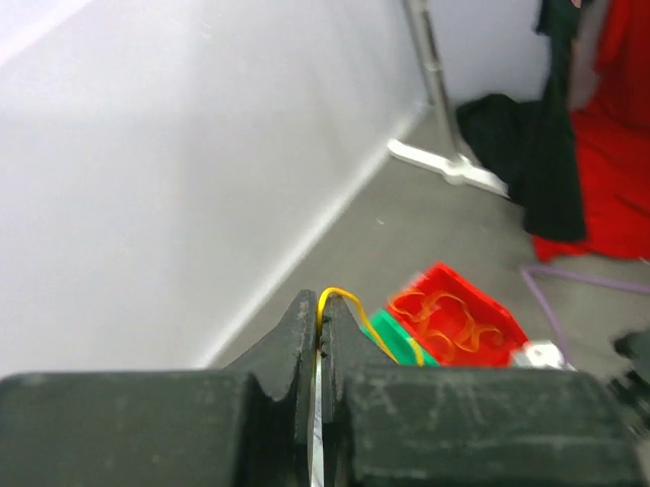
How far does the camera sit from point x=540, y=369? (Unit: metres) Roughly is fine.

Approximately 0.03 metres

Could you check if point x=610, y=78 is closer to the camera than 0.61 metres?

No

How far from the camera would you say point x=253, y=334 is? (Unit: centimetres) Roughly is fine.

Approximately 88 centimetres

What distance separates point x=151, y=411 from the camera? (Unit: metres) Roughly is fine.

Approximately 0.03 metres

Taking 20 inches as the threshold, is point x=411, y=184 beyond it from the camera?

Yes

